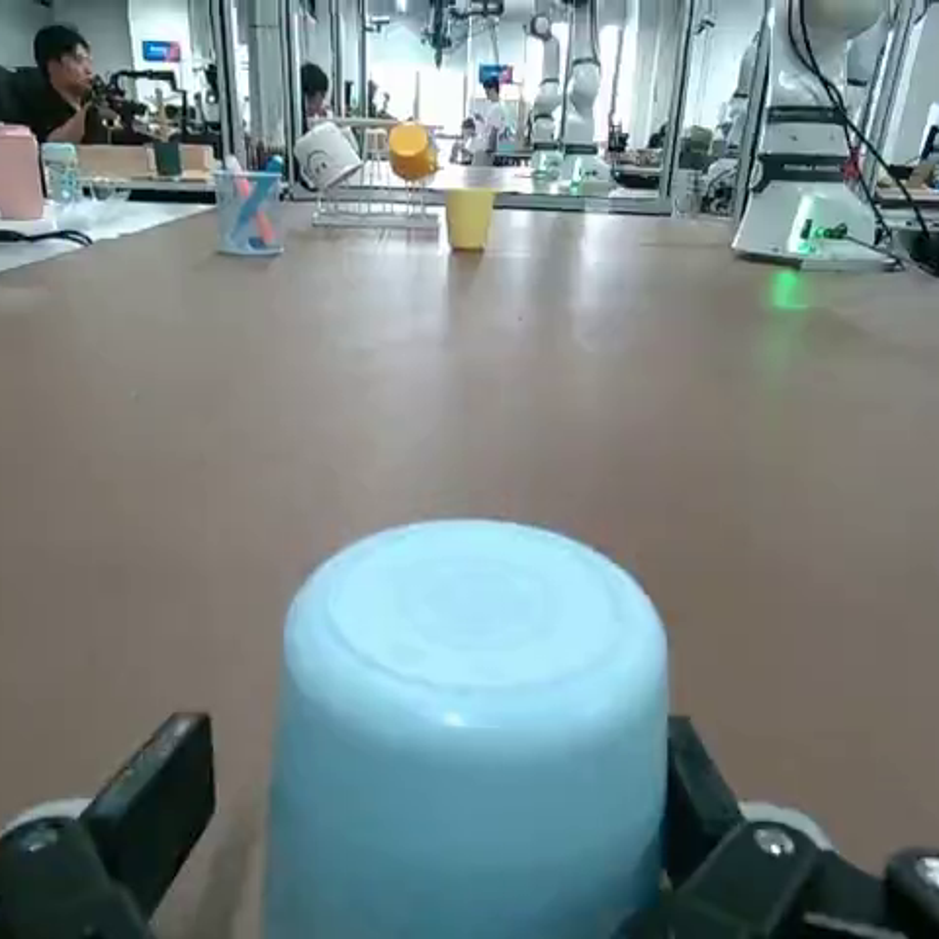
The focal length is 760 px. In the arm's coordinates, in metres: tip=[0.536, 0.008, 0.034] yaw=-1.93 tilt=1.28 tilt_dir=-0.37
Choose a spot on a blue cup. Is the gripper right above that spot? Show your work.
Blue cup: pixel (466, 746)
Where the gripper would land: (434, 726)
Error right in the picture ≈ 0.008 m
Error up in the picture ≈ -0.048 m
Picture right, in the arm's axes = (cos(yaw), sin(yaw)) = (cos(-1.93), sin(-1.93)) = (-0.352, -0.936)
Picture up, in the arm's axes = (-sin(yaw), cos(yaw)) = (0.936, -0.352)
Move = error right × picture right + error up × picture up = 0.008 × (-0.352, -0.936) + (-0.048) × (0.936, -0.352) = (-0.048, 0.009) m
Goal = tip + move = (0.536, 0.008) + (-0.048, 0.009) = (0.488, 0.017) m
Length of the move = √((-0.048)² + 0.009²) = 0.049 m
Lined up (within 0.02 m)? 0.049 ≥ 0.02, so no
